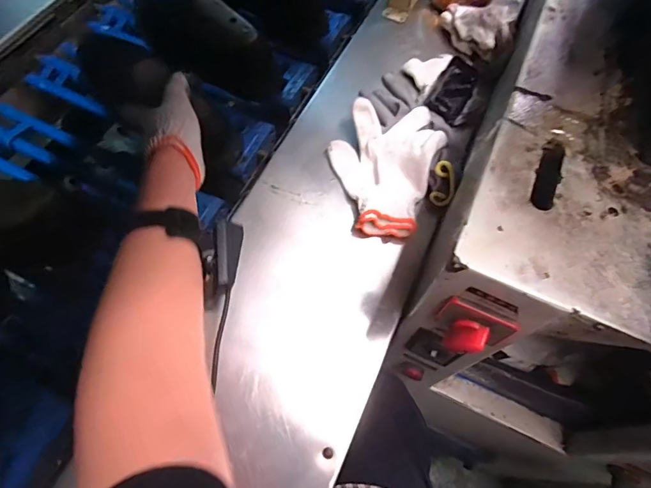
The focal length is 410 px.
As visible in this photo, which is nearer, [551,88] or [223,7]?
[551,88]

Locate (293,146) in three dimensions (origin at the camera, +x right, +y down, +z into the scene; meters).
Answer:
(-0.044, -0.135, 0.571)

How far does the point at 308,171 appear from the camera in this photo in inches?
21.00

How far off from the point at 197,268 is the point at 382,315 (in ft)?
0.68

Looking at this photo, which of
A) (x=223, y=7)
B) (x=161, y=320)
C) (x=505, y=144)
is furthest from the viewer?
(x=223, y=7)

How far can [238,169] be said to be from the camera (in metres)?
0.56

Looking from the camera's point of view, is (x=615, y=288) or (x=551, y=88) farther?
(x=551, y=88)

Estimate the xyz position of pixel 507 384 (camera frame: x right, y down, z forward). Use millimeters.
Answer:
(260, 200, 591)

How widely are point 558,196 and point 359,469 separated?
38.5 cm

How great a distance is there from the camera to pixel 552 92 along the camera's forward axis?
408 millimetres

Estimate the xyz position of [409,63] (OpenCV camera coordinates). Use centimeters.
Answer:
(12.7, -27.3, 62.6)

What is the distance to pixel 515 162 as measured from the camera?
362 mm

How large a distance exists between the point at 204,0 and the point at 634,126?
1.757 feet

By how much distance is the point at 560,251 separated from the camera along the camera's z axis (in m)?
0.32

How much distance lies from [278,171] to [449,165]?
0.21m

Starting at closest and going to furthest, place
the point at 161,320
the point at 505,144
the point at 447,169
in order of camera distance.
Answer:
the point at 161,320
the point at 505,144
the point at 447,169

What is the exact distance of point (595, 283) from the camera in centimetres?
31.2

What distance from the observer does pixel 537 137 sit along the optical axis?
37.8cm

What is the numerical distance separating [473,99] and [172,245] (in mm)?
467

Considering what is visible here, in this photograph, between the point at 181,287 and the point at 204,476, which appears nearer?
the point at 204,476

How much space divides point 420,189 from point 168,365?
361mm

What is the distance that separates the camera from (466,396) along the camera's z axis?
62.9 centimetres

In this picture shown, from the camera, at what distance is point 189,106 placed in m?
0.45
